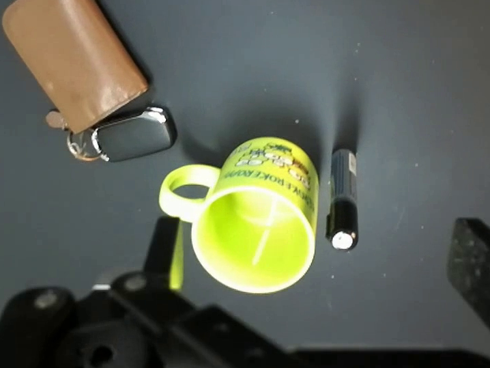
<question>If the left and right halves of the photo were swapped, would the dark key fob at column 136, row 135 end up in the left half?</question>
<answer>no</answer>
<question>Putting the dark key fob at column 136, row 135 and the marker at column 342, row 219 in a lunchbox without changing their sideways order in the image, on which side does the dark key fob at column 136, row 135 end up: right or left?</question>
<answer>left</answer>
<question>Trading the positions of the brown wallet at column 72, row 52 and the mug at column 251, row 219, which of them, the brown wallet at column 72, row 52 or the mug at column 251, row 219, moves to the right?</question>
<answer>the brown wallet</answer>
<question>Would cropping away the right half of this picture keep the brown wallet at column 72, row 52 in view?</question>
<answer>yes</answer>
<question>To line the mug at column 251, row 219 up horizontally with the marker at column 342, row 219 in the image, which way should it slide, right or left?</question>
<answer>right</answer>
